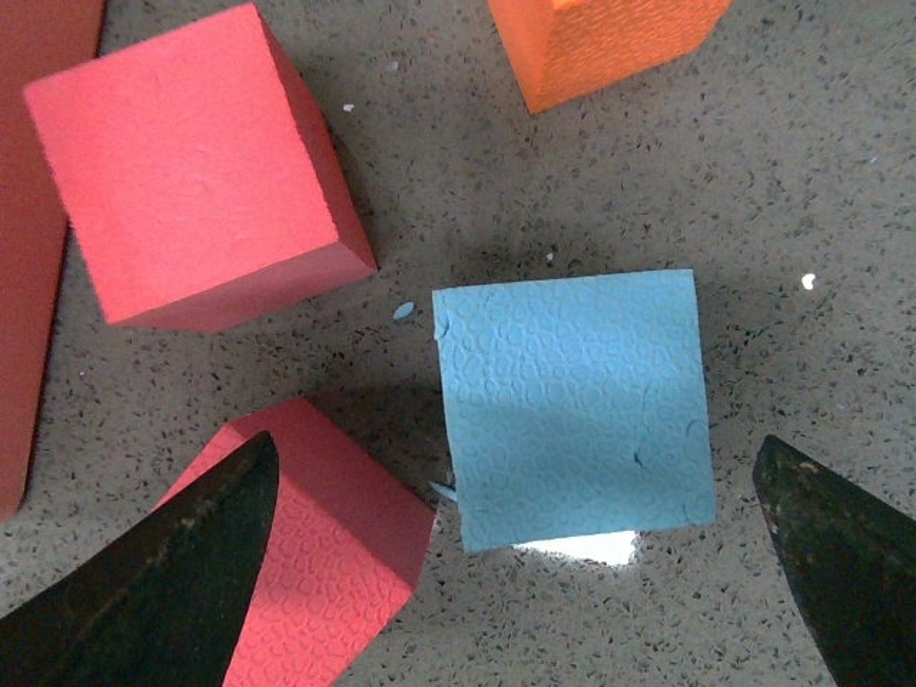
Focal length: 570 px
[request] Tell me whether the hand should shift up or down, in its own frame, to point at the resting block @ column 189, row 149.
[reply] The gripper should go up.
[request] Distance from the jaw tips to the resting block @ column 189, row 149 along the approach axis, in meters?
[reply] 0.056 m.
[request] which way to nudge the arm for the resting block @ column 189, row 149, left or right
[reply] Left, as far as I can tell.
